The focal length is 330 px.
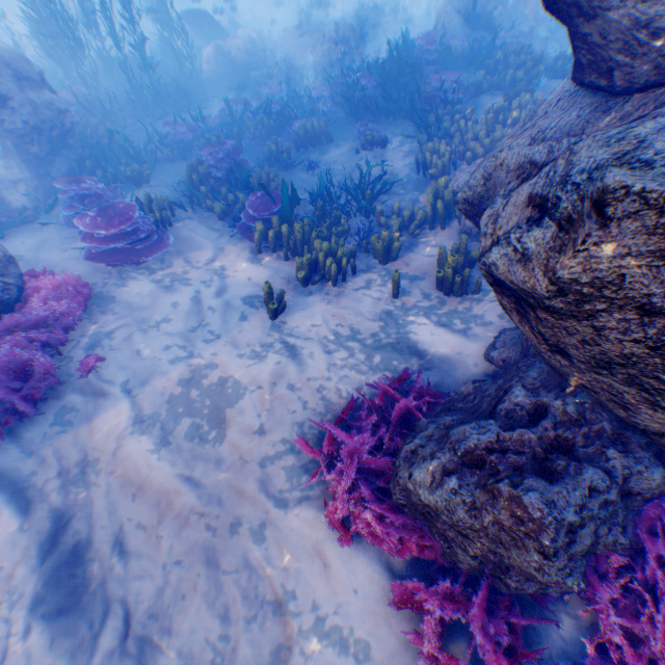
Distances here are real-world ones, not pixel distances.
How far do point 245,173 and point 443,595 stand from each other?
8.67 metres

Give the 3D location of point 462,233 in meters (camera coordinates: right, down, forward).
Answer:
(2.61, -1.99, 6.66)

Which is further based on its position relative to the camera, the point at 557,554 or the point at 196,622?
the point at 196,622

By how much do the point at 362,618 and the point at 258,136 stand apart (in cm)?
1246

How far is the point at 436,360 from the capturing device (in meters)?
4.96

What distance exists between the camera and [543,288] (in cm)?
259

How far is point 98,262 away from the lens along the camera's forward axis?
20.7 ft

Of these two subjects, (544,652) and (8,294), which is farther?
(8,294)

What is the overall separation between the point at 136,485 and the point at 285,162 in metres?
8.75

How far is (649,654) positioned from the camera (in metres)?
2.74

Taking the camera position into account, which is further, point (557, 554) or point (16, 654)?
point (16, 654)

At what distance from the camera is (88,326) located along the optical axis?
5.61m

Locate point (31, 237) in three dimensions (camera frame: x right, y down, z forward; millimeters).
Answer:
(-6693, -2115, 7398)

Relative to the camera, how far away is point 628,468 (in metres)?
2.61

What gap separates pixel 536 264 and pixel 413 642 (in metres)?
3.51

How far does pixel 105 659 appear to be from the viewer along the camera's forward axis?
3311mm

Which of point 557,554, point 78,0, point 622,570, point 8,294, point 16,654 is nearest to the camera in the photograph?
point 557,554

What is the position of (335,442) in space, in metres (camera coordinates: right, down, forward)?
(0.03, 1.34, 4.05)

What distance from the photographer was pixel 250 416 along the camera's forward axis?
4.55 m

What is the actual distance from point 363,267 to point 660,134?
15.8 ft

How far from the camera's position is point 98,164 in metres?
9.34

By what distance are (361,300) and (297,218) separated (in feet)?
9.69

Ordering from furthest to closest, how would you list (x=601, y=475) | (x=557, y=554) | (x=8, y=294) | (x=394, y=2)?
(x=394, y=2) > (x=8, y=294) > (x=601, y=475) > (x=557, y=554)
